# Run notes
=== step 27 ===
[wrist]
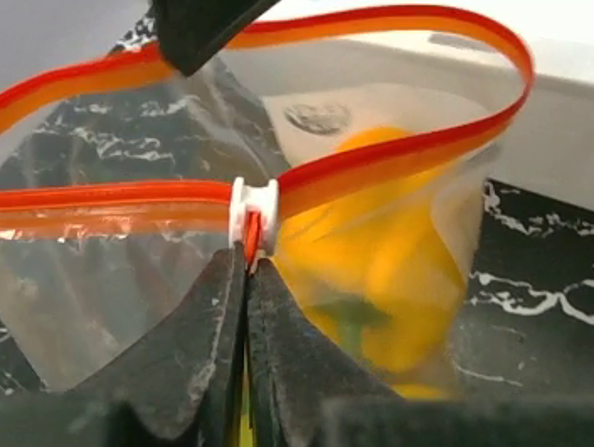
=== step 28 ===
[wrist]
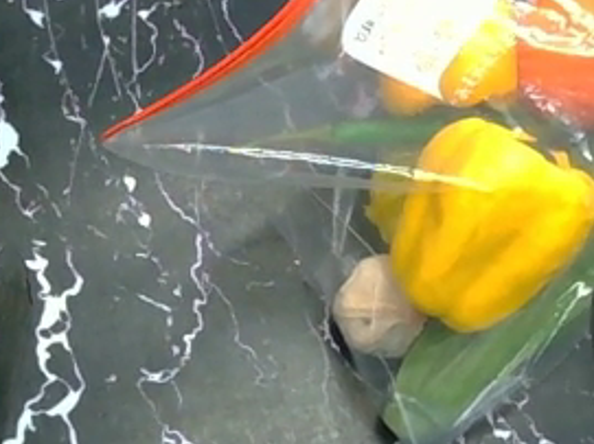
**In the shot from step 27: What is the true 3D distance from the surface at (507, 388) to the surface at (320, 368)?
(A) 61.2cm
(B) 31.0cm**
B

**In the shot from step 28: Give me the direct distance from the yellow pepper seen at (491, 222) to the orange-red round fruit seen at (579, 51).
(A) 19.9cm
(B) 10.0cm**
B

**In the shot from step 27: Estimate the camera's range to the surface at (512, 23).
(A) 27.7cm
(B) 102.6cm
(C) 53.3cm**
C

